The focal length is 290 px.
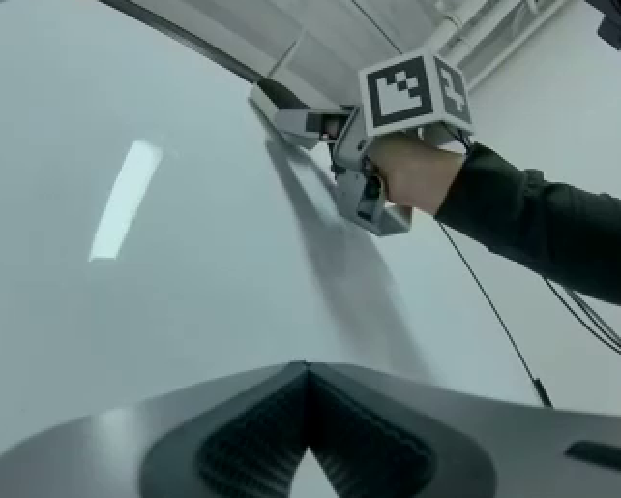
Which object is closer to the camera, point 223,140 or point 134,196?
point 134,196

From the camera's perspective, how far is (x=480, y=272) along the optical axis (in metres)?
1.399

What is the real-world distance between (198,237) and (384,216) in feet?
0.599

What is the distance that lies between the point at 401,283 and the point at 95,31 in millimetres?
432

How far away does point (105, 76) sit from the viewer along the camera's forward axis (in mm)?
186

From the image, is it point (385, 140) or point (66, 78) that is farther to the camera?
point (385, 140)

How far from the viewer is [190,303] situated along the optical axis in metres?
0.141

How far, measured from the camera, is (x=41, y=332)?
0.085 metres

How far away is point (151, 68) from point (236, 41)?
119.9 cm

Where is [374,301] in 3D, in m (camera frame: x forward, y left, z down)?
(0.269, -0.059, 0.049)

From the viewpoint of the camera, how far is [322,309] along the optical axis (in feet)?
0.691

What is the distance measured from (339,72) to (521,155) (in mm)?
1160

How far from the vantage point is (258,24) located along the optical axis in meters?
1.249

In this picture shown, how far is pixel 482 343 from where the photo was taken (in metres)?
0.429

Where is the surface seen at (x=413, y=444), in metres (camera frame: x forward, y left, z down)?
(0.060, -0.024, 0.046)

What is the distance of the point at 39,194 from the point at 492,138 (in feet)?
6.163

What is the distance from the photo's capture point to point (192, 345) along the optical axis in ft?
0.421

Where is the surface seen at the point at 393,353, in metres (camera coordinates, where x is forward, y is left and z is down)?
(0.240, -0.071, 0.090)

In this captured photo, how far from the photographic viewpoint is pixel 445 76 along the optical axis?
204 mm

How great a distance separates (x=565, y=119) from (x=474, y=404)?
184.5 cm

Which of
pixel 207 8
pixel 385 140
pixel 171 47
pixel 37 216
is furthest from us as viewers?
pixel 207 8

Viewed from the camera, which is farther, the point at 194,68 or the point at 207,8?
the point at 207,8

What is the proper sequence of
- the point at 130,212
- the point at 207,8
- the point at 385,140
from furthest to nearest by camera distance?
the point at 207,8 → the point at 385,140 → the point at 130,212
